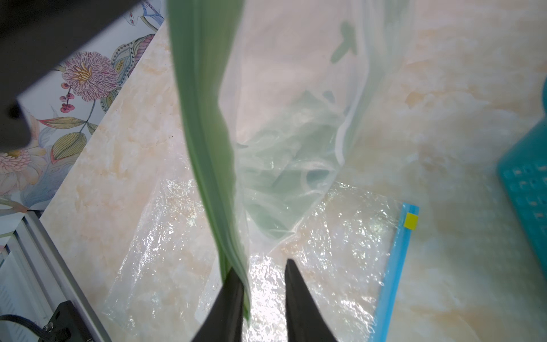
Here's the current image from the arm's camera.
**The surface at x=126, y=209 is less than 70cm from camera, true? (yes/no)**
Yes.

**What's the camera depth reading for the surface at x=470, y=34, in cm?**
21.6cm.

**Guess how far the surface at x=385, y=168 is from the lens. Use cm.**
21.0cm.

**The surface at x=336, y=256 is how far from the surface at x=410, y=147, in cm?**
13.6cm.

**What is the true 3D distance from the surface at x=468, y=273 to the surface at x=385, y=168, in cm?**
10.8cm.

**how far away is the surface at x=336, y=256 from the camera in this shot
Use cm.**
20.4cm.

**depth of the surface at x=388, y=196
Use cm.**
20.3cm.

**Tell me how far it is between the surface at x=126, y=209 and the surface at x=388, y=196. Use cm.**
37.4cm.

